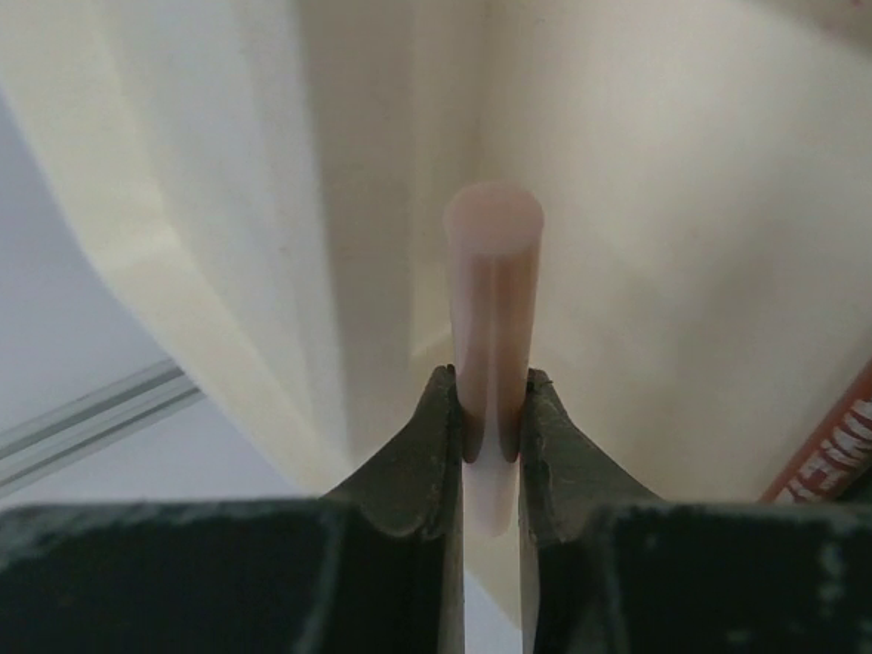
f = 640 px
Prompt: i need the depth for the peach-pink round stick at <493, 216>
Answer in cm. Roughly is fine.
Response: The peach-pink round stick at <493, 216> sits about 8 cm away.

